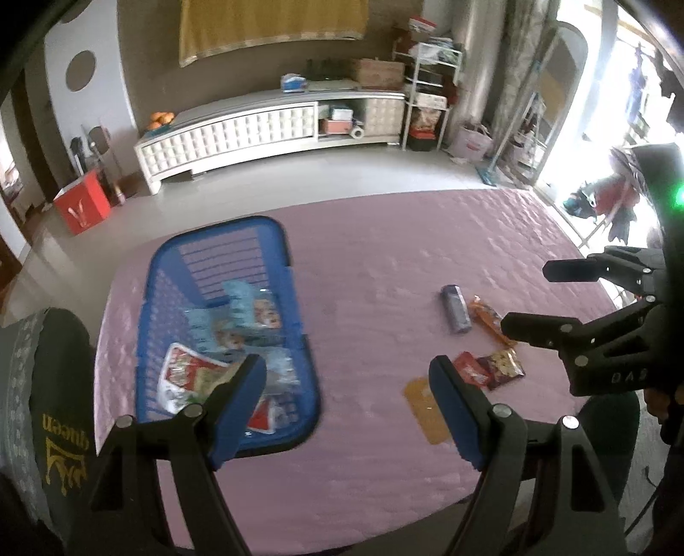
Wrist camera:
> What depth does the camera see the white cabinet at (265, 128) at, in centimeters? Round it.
130 centimeters.
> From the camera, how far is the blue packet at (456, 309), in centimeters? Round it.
About 38 centimeters from the camera.
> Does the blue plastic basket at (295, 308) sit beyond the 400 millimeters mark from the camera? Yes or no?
no
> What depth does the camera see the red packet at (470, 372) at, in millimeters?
About 333 millimeters.
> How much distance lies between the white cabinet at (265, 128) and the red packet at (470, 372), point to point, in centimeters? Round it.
Around 158 centimeters.
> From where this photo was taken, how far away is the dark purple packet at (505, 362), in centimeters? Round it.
It's about 34 centimeters away.
